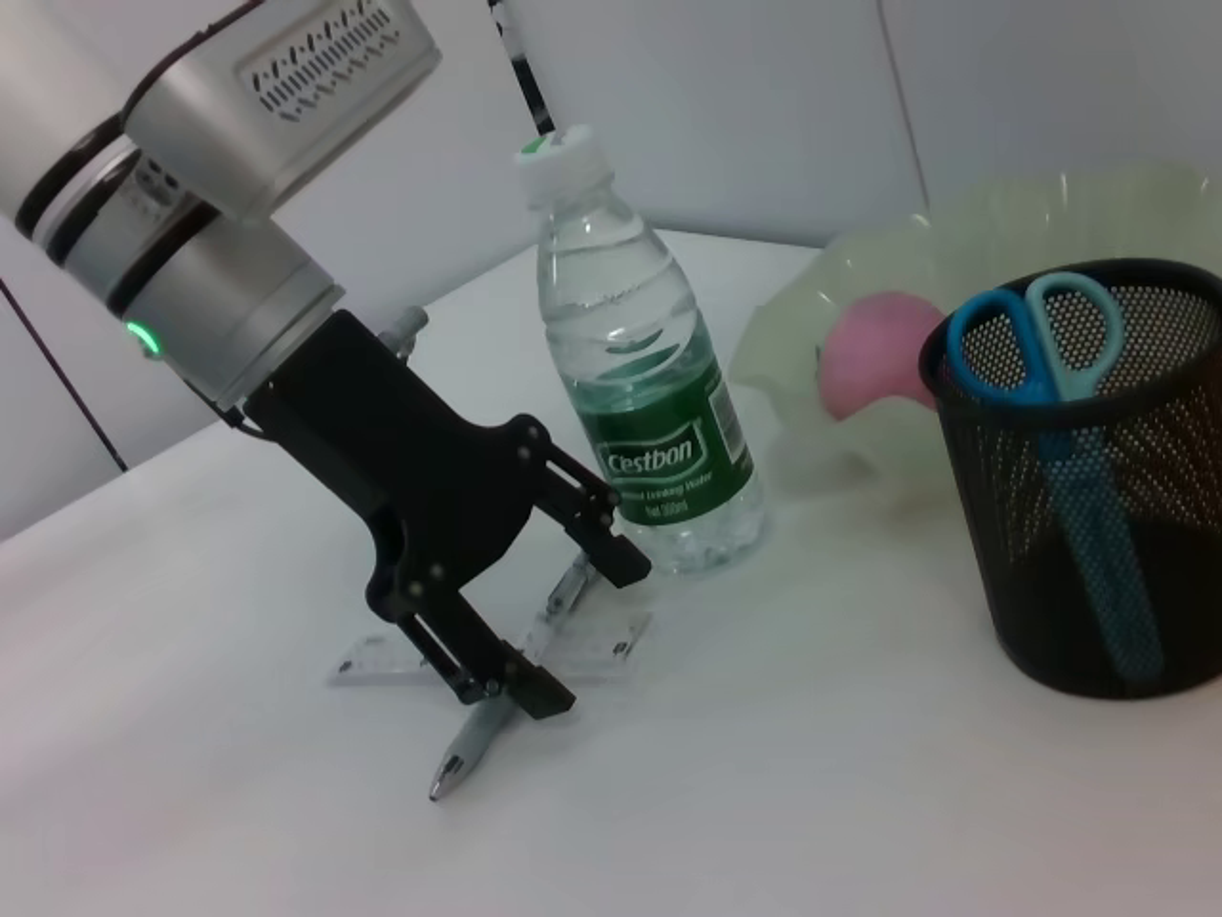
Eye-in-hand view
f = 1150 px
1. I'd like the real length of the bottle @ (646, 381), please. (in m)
0.179
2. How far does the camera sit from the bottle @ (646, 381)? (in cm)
42.3
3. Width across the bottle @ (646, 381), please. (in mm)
58
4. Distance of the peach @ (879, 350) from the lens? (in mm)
466
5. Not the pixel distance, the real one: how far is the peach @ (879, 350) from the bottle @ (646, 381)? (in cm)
10.5
